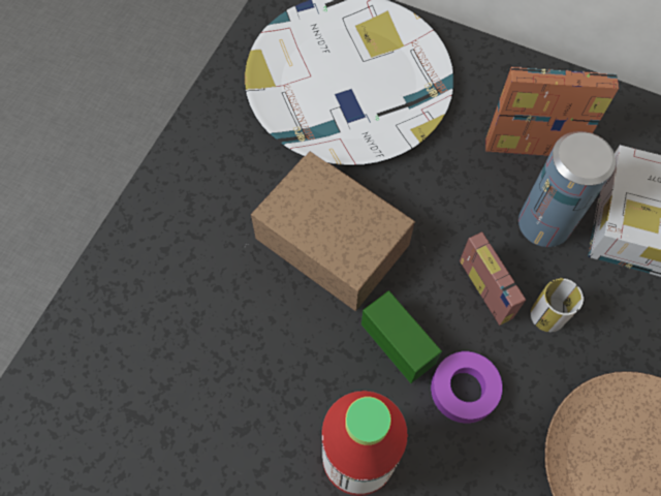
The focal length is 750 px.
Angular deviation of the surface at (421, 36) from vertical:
70 degrees
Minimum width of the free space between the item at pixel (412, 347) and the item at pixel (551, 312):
10.3 centimeters
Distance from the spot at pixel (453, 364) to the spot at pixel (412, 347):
4.6 centimeters
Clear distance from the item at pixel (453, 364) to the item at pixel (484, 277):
4.2 centimeters
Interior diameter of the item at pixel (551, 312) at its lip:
3.2 centimeters
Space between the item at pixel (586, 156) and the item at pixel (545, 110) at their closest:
5.5 centimeters
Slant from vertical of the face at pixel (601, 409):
89 degrees
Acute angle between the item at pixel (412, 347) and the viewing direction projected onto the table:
39 degrees
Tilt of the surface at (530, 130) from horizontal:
90 degrees
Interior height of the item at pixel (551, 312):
4.2 centimeters
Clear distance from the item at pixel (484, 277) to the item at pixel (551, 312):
1.8 centimeters
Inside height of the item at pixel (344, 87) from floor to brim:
1.3 centimeters
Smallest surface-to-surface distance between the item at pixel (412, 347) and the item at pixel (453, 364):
0.4 centimeters
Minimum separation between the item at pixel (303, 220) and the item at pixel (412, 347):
1.4 centimeters
